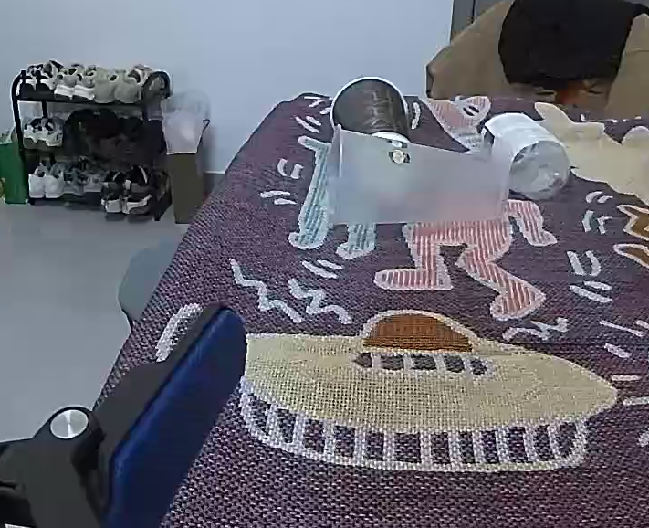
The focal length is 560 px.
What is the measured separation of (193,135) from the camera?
1959 mm

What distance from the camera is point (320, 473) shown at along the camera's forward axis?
10.91 inches

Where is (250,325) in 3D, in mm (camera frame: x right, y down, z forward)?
(-50, 41, 372)

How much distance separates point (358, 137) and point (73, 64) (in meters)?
1.94

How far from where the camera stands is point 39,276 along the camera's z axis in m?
1.75

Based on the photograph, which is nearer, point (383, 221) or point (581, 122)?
point (383, 221)

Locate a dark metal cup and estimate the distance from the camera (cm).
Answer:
(371,108), 56.3 cm

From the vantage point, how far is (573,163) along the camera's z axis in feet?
2.04

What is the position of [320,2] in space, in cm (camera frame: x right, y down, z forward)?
(-4.1, -89.5, 180.8)

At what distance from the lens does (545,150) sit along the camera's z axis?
20.21 inches

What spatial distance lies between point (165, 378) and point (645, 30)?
122.0cm

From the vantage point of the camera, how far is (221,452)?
0.927ft

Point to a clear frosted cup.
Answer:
(412, 185)

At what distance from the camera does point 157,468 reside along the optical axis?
0.283ft

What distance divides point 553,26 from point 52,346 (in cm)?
156.2

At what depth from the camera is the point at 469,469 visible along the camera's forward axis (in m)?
0.27

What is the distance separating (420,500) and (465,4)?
183.1 centimetres

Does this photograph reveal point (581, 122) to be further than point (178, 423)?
Yes

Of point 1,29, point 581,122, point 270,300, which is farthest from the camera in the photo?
point 1,29
